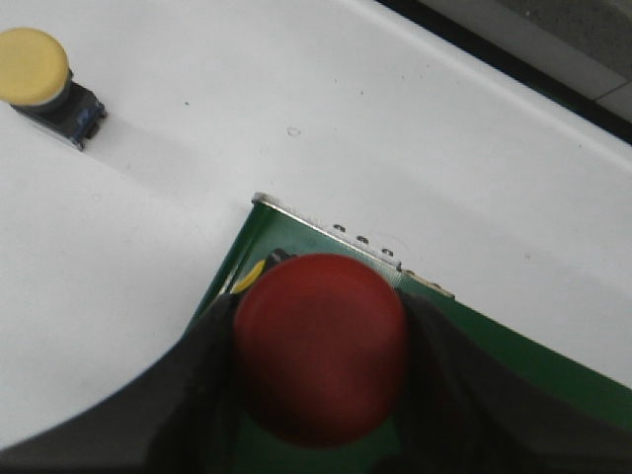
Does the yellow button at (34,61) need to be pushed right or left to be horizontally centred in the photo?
Right
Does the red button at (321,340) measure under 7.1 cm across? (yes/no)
Yes
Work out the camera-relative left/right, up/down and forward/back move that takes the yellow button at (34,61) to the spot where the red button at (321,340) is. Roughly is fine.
Right 13 cm, down 10 cm and back 13 cm
